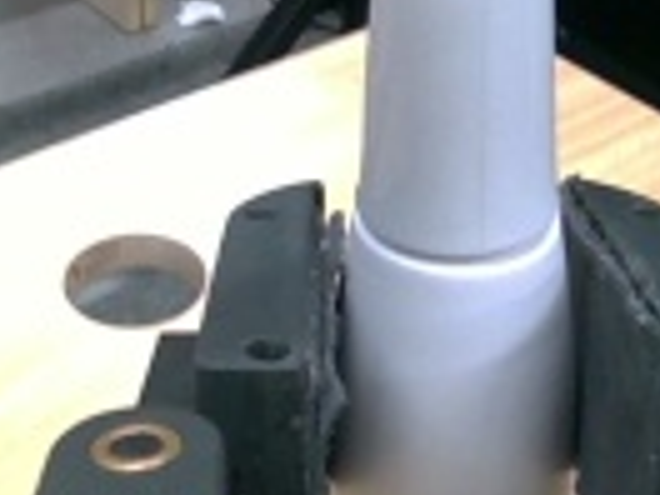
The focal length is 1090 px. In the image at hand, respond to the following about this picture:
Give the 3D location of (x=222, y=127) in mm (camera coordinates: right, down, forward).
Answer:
(-45, -50, 454)

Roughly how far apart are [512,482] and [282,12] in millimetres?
1361

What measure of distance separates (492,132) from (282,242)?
0.069 feet

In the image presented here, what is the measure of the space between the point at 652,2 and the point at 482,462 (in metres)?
0.886

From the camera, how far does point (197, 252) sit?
1.286 feet

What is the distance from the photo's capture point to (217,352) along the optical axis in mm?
78

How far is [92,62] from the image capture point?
161.7 centimetres

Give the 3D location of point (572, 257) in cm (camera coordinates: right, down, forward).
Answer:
(2.2, 0.1, 9.7)

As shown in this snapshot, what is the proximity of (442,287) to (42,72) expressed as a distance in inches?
62.04

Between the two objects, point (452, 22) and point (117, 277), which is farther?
point (117, 277)

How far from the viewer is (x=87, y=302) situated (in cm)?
37.2

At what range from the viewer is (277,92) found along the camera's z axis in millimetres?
478

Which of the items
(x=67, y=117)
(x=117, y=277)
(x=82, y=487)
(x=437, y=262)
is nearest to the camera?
(x=82, y=487)

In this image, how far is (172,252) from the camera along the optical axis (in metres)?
0.393

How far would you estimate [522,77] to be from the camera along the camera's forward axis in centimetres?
8.5

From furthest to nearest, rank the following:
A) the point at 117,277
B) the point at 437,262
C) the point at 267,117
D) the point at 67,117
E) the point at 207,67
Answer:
1. the point at 207,67
2. the point at 67,117
3. the point at 267,117
4. the point at 117,277
5. the point at 437,262

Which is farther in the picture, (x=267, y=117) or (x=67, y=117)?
(x=67, y=117)

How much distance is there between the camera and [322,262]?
0.307 feet

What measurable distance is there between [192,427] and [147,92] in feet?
5.095

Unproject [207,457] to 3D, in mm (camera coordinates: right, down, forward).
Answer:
(-8, 13, 70)

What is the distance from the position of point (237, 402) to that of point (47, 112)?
59.94 inches

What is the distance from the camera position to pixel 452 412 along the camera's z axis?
0.093 m
